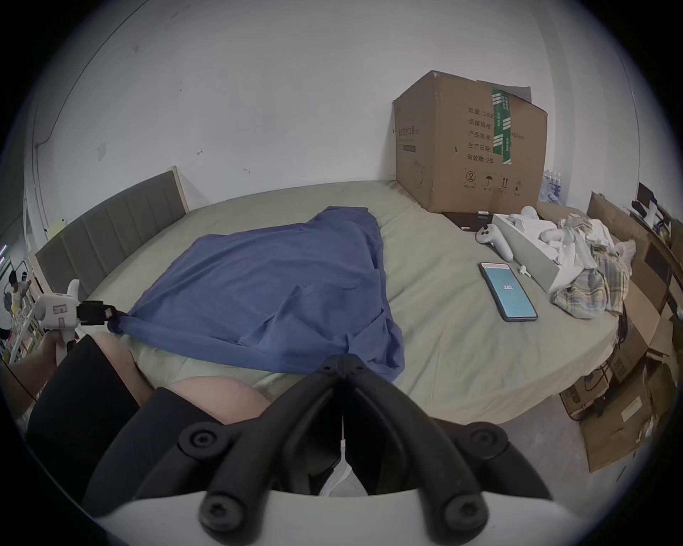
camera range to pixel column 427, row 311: 29.6 cm
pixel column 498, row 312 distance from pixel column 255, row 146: 139.7 cm
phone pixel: column 508, row 291
